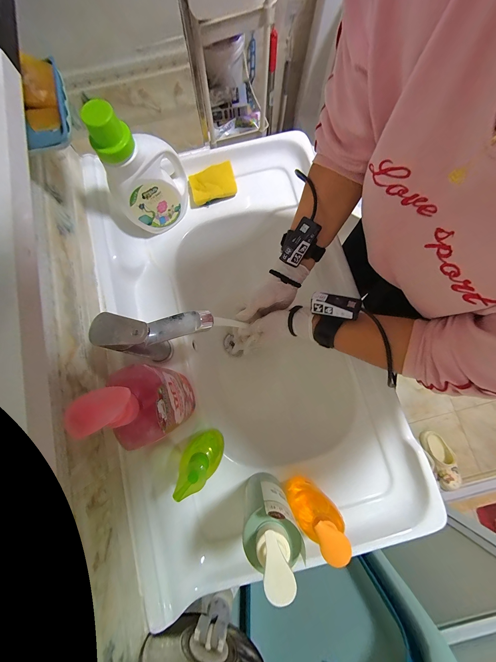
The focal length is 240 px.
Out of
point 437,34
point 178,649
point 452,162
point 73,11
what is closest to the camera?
point 437,34

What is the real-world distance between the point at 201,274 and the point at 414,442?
54.0 cm

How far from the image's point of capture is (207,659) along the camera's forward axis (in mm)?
279

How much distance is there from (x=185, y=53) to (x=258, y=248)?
331 mm

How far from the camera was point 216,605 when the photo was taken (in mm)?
334

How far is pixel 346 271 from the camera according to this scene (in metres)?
0.519

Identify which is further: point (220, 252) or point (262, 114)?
point (262, 114)

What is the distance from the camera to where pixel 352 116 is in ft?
0.881

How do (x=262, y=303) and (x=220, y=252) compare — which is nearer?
(x=262, y=303)

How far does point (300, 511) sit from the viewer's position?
37.3 cm

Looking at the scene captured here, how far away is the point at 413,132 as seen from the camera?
214 millimetres

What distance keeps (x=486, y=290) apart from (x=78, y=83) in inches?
23.82

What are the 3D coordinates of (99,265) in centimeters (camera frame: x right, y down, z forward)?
(-26.6, -11.6, 41.7)

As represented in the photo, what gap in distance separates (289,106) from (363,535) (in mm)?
1508

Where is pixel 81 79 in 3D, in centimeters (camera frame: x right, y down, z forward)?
(-25.8, -38.7, 36.9)

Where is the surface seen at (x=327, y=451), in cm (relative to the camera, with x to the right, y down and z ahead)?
(14.7, 22.5, 43.9)

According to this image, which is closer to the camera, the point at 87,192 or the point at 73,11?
the point at 73,11

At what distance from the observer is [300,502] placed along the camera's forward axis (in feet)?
1.247

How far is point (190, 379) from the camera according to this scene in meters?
0.463

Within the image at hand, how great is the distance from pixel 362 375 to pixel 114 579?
19.17 inches

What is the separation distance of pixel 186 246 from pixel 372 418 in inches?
20.76

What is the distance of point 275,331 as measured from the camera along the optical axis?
458 millimetres

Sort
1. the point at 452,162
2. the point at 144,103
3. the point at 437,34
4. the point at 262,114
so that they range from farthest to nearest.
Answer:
the point at 262,114 > the point at 144,103 > the point at 452,162 > the point at 437,34
